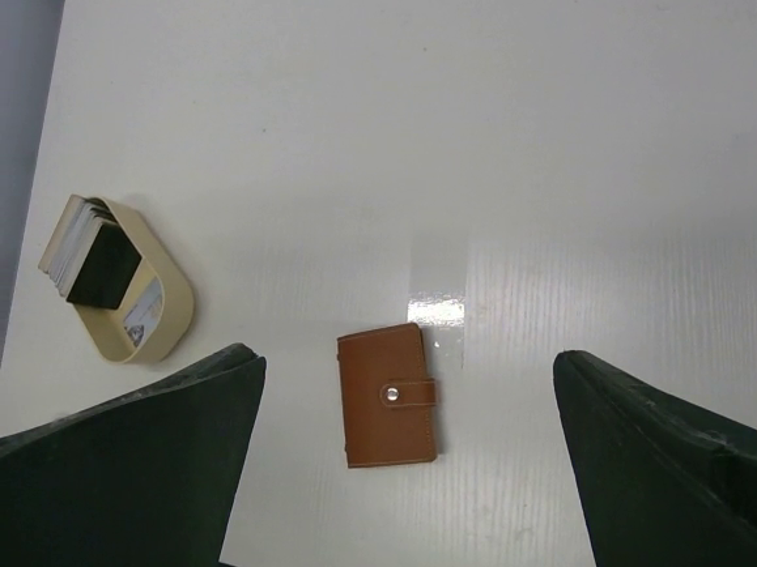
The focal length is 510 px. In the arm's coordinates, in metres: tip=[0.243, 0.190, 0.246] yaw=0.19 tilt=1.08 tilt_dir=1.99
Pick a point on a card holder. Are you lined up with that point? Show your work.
Card holder: pixel (387, 386)
Going straight down, the gripper lands at: (545, 374)
Error right in the image ≈ -0.117 m
Error up in the image ≈ -0.009 m
Image right, in the arm's axes = (cos(yaw), sin(yaw)) = (cos(0.19), sin(0.19)) = (0.982, 0.189)
Image up, in the arm's axes = (-sin(yaw), cos(yaw)) = (-0.189, 0.982)
Move = error right × image right + error up × image up = -0.117 × (0.982, 0.189) + (-0.009) × (-0.189, 0.982) = (-0.113, -0.031) m
New position = tip + move = (0.243, 0.190) + (-0.113, -0.031) = (0.130, 0.159) m
Distance to move = √((-0.113)² + (-0.031)²) = 0.117 m
Lined up (within 0.02 m)? 0.117 ≥ 0.02, so no
